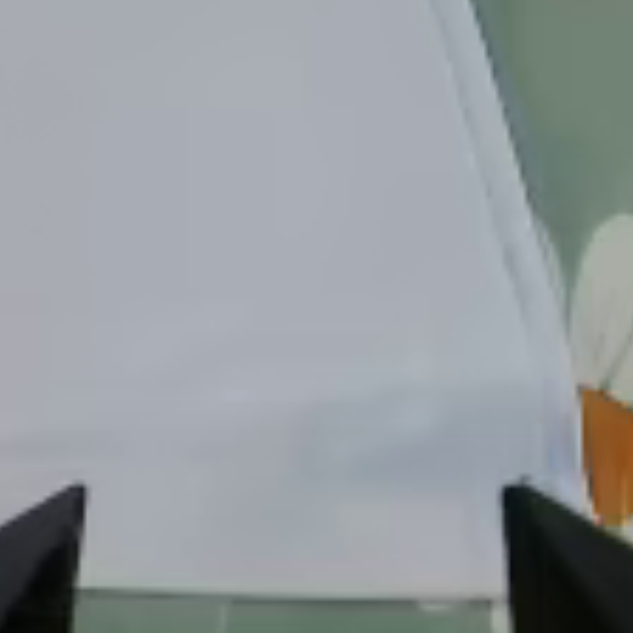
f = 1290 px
**Question:** Hey, which is nearer the camera, the surface at (409, 488) or the surface at (596, 172)?
**Answer:** surface at (596, 172)

**Question:** how far away is the surface at (296, 324) from the camera in this shot
Use cm. A rough figure will do. Leave out the unit.
**Answer:** 32

**Question:** I'd like to know how much farther the surface at (36, 200) is than the surface at (522, 551) from where the camera is. Use cm. A rough figure will do. Leave out the unit.
**Answer:** 14

**Question:** Is distance camera to the surface at (274, 370) smaller than 70 cm? (yes/no)
**Answer:** Yes

**Question:** Tell me the distance between the camera and the surface at (268, 573). Use cm. A rough figure will do. Leave out the unit.
**Answer:** 37

**Question:** How far do you reckon the surface at (522, 551) is from the surface at (268, 573), in cm? A rough figure will do. Leave out the unit.
**Answer:** 19

